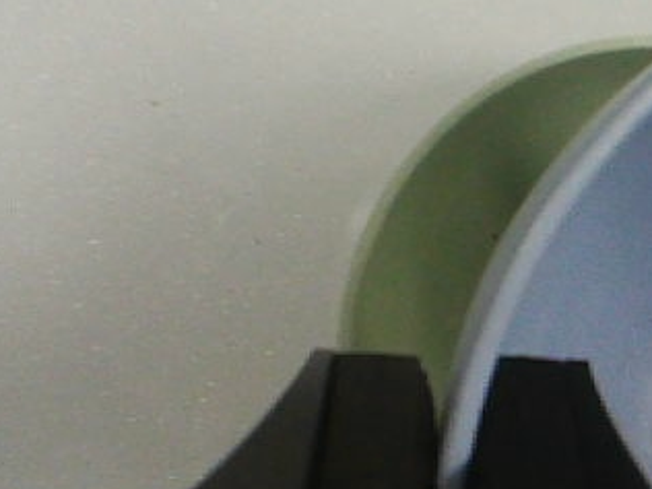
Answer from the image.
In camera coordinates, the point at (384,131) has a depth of 0.259 m.
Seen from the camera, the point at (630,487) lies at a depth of 0.089 m.
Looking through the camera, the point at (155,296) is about 0.259 m away.
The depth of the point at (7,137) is 0.258 m.
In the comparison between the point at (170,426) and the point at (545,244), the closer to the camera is the point at (545,244).
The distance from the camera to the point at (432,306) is 0.214 m.
